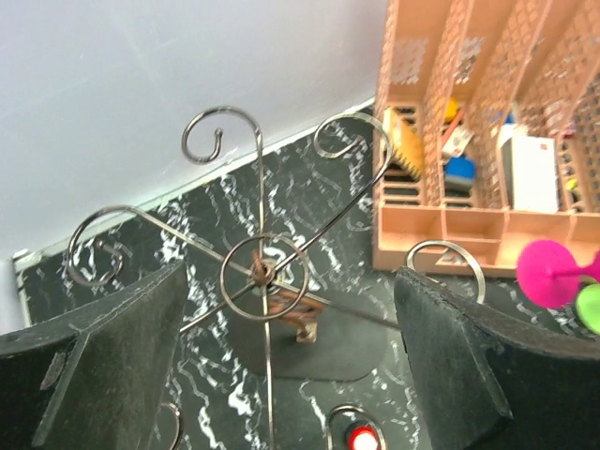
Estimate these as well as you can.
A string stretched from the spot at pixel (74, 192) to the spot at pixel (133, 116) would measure 0.17 m.
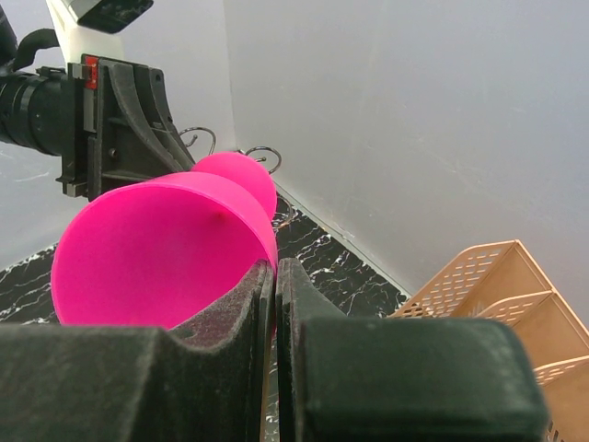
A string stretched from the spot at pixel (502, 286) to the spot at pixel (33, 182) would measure 0.86 m.
